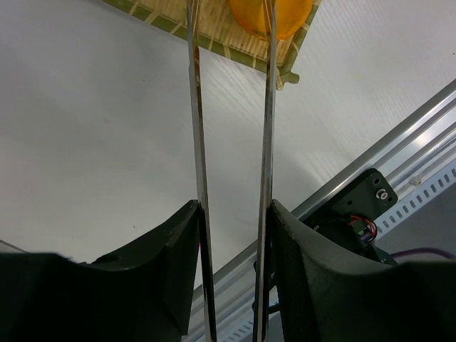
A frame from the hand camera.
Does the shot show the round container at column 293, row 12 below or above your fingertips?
above
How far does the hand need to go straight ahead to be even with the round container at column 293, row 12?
139 millimeters
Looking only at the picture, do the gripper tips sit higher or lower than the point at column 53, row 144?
lower
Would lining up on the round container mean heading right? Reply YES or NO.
YES
